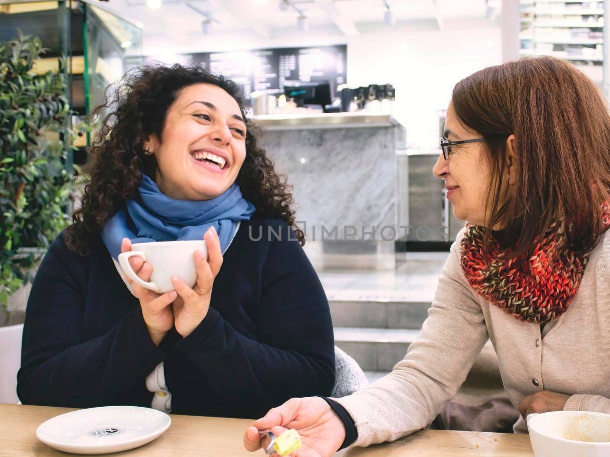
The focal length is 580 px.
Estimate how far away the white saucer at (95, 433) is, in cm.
86.8
